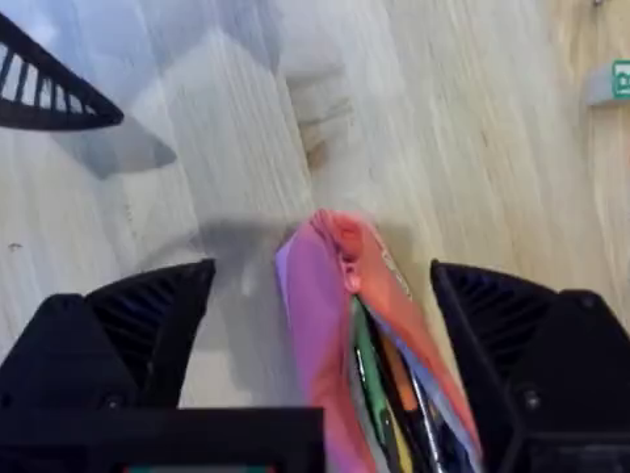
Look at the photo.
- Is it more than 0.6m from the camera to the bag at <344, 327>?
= nope
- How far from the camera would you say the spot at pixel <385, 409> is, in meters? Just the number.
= 0.338
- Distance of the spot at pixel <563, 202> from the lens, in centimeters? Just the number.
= 39.8
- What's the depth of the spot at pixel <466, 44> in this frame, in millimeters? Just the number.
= 384
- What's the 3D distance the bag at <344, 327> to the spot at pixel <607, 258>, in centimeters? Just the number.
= 25.7
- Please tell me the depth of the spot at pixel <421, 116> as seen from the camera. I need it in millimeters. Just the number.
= 381
